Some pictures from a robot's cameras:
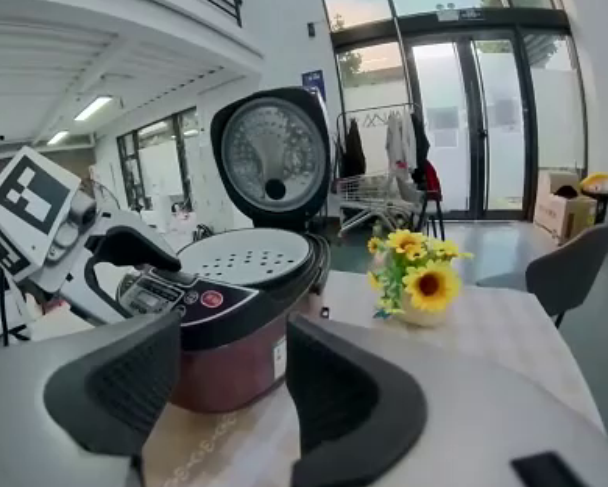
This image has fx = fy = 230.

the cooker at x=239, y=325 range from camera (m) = 0.2
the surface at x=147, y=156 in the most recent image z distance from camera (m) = 4.5
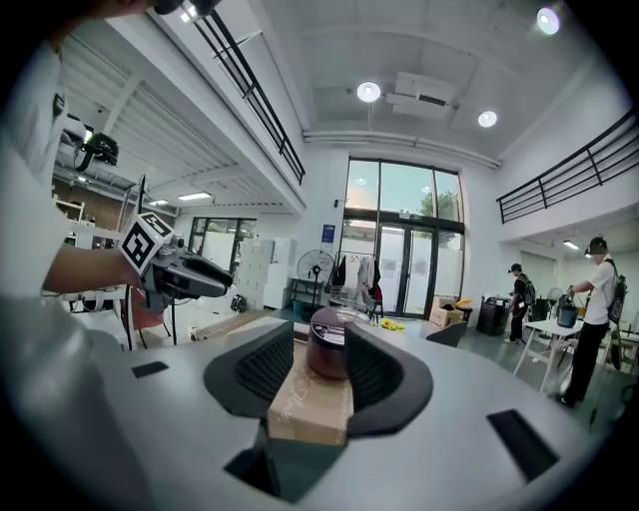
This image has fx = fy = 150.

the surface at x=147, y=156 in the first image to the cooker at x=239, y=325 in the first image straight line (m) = 5.9
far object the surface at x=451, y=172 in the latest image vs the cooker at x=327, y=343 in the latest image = surface at x=451, y=172 in the latest image
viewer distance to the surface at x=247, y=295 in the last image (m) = 3.6
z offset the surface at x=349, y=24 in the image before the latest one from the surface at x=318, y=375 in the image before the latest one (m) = 2.5
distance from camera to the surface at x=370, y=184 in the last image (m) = 4.0
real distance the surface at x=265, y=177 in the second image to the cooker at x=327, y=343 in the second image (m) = 2.5
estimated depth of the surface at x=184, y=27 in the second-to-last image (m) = 1.5
